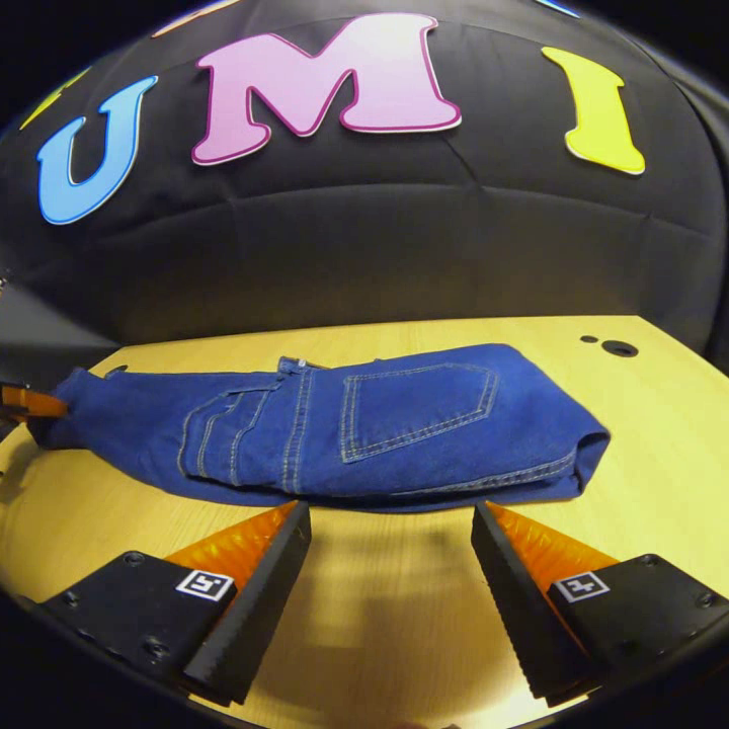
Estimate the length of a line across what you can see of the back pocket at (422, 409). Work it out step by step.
Real size ≈ 12.4 cm
Edges: (342, 420), (492, 400)
Size in pixels = √((492 − 342)² + (420 − 400)²) = 151 px
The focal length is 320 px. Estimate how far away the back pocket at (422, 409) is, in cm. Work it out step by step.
Distance = focal length × real size / size in pixels = 320 × 12.4 / 151 = 26.3 cm
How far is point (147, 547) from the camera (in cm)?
16.0
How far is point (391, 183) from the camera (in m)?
0.354
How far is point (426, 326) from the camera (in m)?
0.485
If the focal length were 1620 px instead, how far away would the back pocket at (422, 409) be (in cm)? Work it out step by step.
Distance = focal length × real size / size in pixels = 1620 × 12.4 / 151 = 133.0 cm
